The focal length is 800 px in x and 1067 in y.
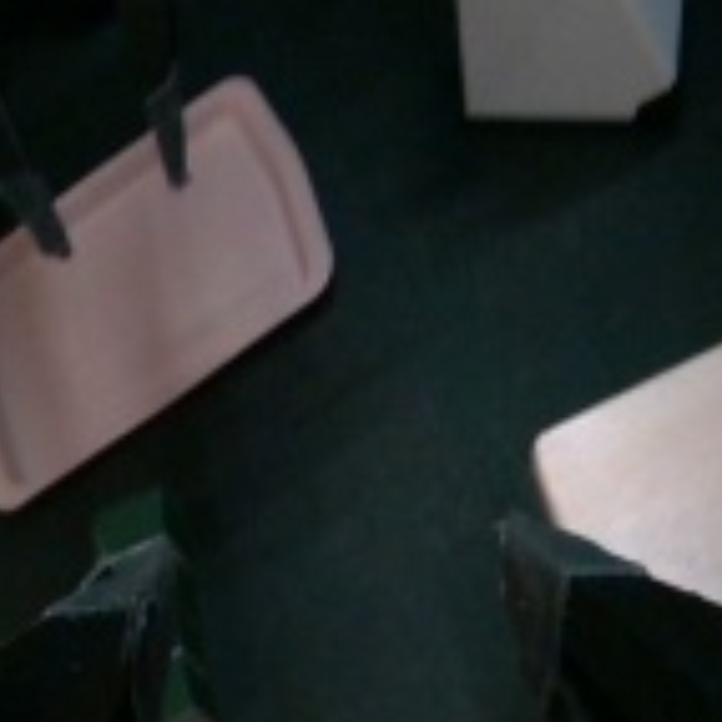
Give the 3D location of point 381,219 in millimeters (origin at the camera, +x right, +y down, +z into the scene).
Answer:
(11, -63, 491)

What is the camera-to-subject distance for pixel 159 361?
0.48 meters

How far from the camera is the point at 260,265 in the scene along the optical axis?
1.611 feet

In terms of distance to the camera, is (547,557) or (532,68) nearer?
(547,557)

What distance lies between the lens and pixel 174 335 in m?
0.48

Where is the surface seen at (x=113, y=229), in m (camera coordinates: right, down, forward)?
(-0.168, -0.067, 0.537)

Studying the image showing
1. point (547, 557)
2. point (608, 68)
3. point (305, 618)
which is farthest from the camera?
point (608, 68)

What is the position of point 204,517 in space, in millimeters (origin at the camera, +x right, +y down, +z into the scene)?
(-87, 65, 431)

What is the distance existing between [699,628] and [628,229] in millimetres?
370

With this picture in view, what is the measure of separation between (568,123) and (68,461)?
1.093 ft

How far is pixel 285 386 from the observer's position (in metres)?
0.46

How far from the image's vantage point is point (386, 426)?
429mm

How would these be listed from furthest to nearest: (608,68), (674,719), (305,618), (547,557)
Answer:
1. (608,68)
2. (305,618)
3. (547,557)
4. (674,719)

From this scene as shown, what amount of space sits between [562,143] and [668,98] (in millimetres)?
60

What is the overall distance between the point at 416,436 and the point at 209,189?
204 mm

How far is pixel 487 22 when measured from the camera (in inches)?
18.62

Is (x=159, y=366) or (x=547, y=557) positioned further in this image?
(x=159, y=366)

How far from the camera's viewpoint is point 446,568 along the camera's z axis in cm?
38.6

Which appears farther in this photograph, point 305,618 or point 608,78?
point 608,78

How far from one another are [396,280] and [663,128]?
162 mm

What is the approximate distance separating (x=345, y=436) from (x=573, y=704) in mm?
313

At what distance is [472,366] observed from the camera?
0.43 m

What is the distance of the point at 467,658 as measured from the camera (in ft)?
1.20
